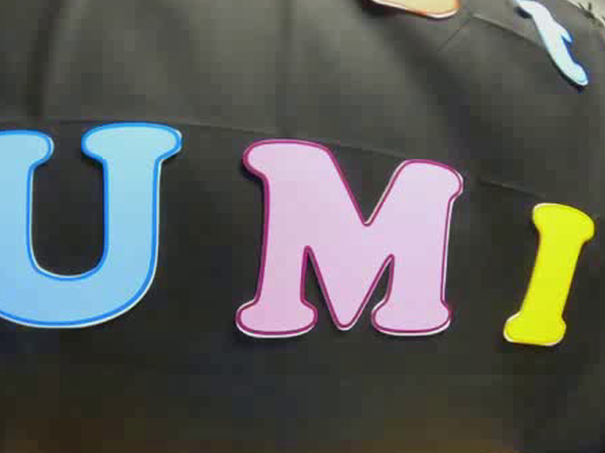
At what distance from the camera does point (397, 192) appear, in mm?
645 mm
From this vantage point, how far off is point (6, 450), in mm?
494 mm
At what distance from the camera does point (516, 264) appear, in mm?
695 mm
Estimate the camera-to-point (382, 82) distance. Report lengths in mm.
648 mm
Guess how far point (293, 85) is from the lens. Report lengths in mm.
615 mm
